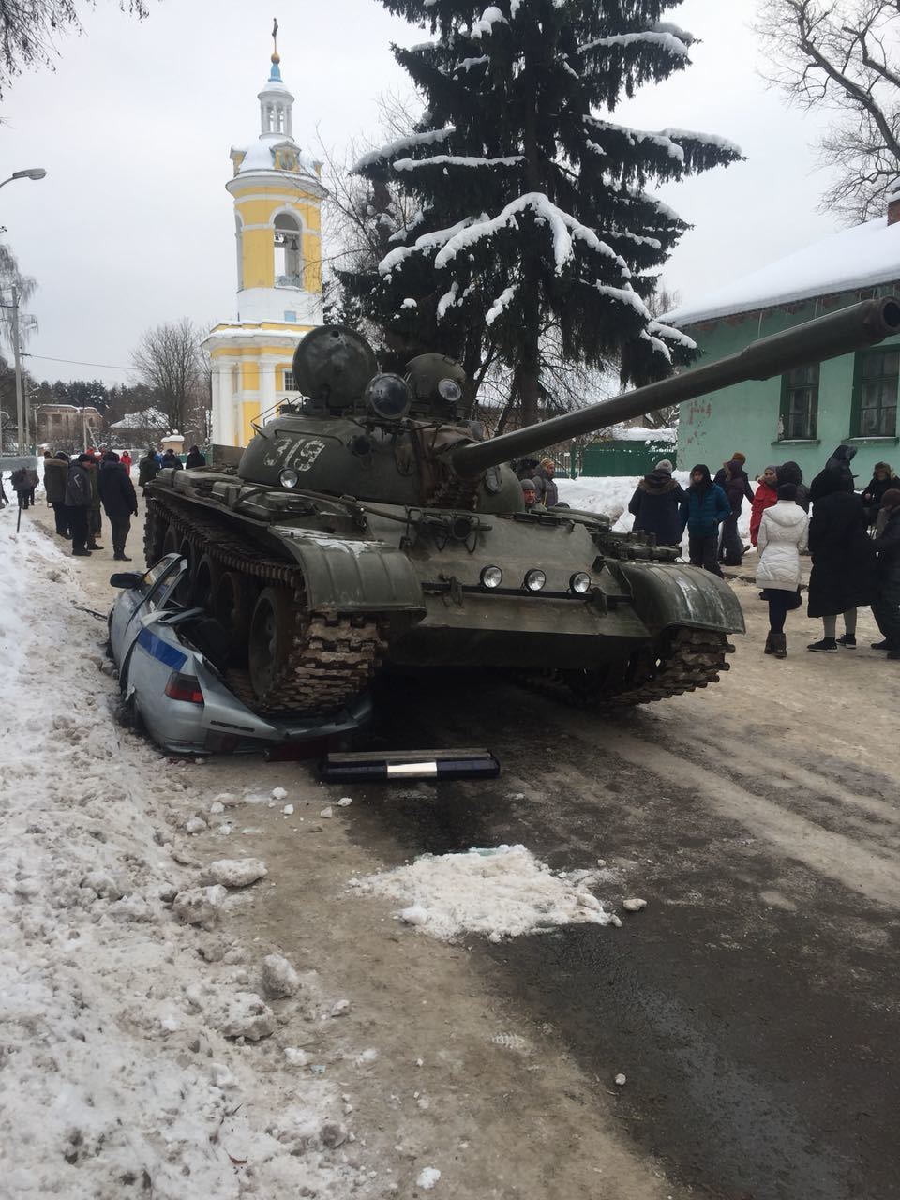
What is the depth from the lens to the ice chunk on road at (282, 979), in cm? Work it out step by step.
Opposite edges: (278, 954), (278, 999)
Actual size across the view ≈ 16.2 cm
Size in pixels = 999 - 954 = 45 px
Focal length ≈ 1020 px
Distance from the camera = focal length × actual size / size in pixels = 1020 × 16.2 / 45 = 367.2 cm
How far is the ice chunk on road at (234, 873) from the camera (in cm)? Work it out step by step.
Opposite edges: (201, 876), (267, 872)
Actual size across the view ≈ 29.7 cm
Size in pixels = √((267 - 201)² + (876 - 872)²) = 66 px
Distance from the camera = focal length × actual size / size in pixels = 1020 × 29.7 / 66 = 459.0 cm
